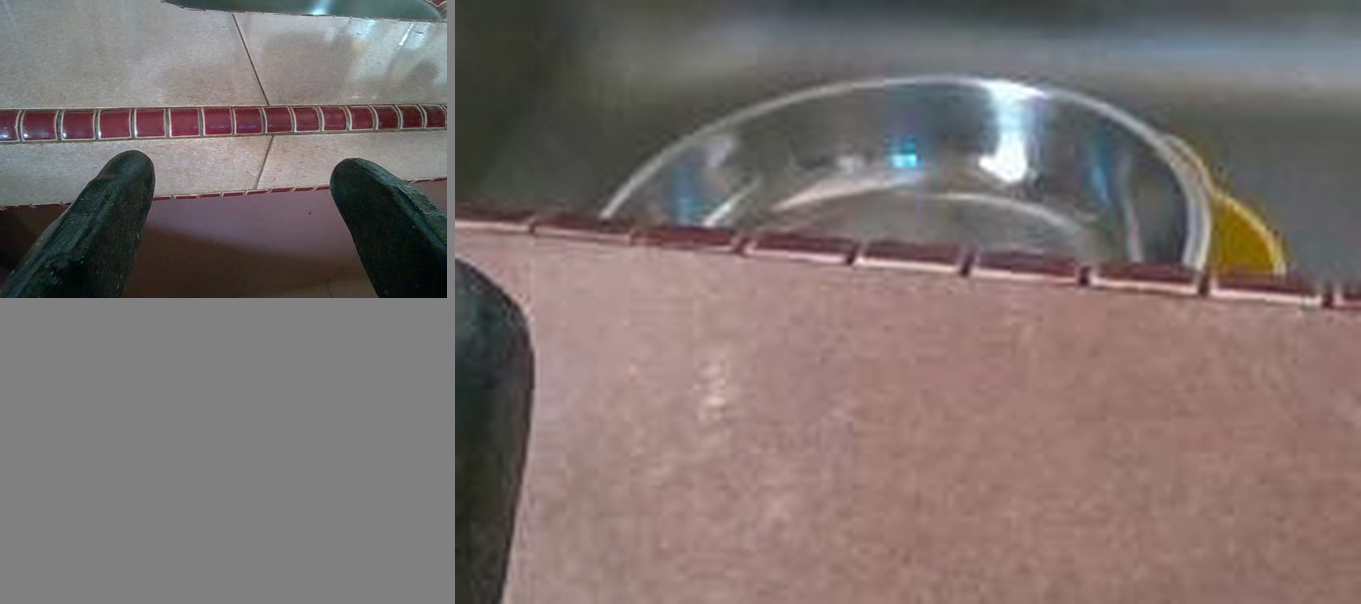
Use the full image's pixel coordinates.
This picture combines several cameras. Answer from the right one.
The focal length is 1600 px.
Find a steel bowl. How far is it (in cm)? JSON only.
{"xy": [909, 160], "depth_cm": 48.5}
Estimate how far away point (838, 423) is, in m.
0.240
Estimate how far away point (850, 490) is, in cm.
22.8
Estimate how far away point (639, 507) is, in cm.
22.8
